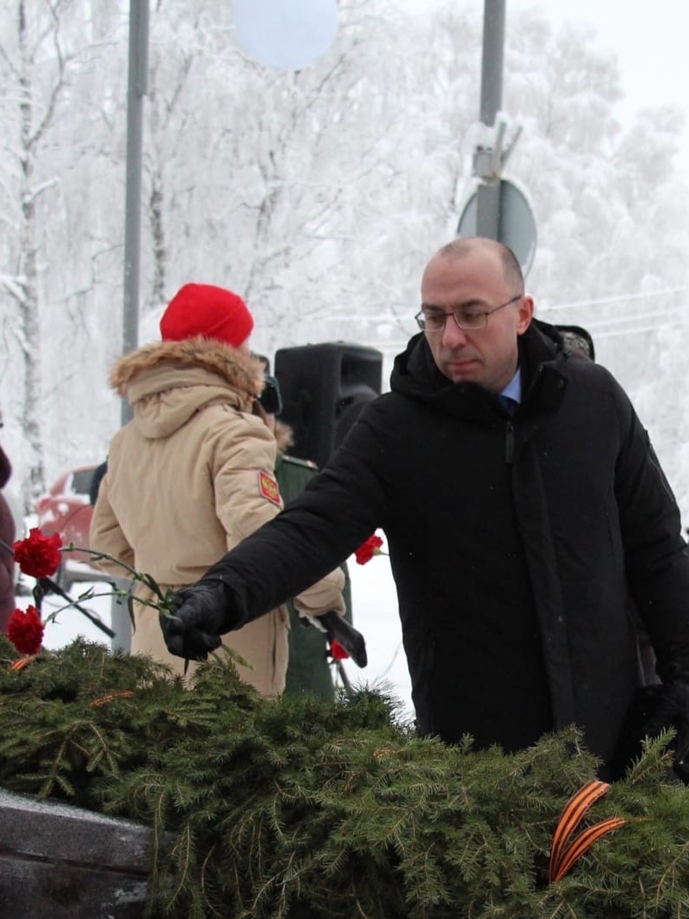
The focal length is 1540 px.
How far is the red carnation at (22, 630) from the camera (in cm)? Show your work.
Opposite edges: (31, 604), (31, 656)
Real size ≈ 10.5 cm
Size in pixels = 656 - 604 = 52 px
Distance from the camera = focal length × real size / size in pixels = 1540 × 10.5 / 52 = 311.0 cm
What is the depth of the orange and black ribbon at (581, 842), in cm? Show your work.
Opposite edges: (547, 882), (621, 817)
Real size ≈ 14.9 cm
Size in pixels = √((621 - 547)² + (882 - 817)²) = 98 px
Distance from the camera = focal length × real size / size in pixels = 1540 × 14.9 / 98 = 234.1 cm
